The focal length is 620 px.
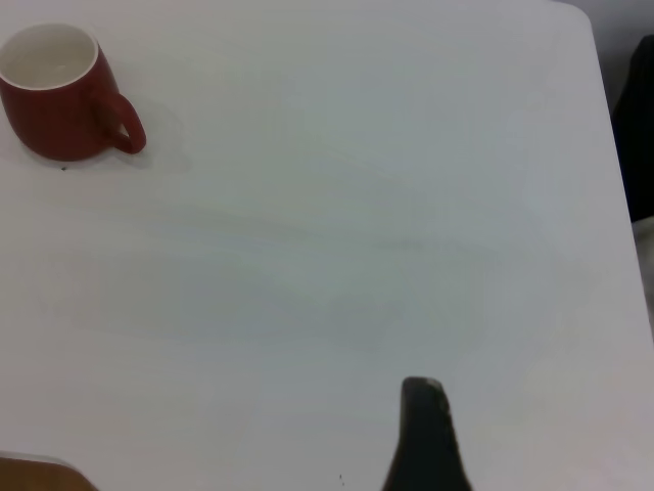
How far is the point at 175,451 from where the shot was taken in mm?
441

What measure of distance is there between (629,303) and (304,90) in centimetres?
35.4

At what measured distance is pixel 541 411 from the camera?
472 mm

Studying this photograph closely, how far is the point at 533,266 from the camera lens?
21.04 inches

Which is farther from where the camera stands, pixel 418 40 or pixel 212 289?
pixel 418 40

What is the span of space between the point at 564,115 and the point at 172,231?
399mm

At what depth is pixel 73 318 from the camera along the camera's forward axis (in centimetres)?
48.4

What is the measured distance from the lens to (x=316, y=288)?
1.675 feet

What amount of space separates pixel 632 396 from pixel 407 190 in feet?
0.807

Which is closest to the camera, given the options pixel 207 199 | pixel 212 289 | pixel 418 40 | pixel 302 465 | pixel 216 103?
pixel 302 465

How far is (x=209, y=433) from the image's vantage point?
44.8cm

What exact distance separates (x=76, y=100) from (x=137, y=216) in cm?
10.4

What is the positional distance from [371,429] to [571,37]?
0.487 meters

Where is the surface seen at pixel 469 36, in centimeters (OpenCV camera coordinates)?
(15.9, -23.0, 67.1)

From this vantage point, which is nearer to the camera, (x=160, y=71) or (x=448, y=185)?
(x=448, y=185)

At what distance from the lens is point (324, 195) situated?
21.91 inches

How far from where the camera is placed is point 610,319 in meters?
0.514

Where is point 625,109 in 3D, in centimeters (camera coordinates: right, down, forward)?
(36.8, -17.0, 75.9)

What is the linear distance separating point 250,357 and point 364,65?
0.331m

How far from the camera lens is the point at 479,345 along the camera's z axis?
495 millimetres

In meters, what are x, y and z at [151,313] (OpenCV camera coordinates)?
(-0.133, 0.049, 0.491)

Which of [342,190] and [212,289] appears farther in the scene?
[342,190]

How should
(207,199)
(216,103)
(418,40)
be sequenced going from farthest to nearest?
1. (418,40)
2. (216,103)
3. (207,199)
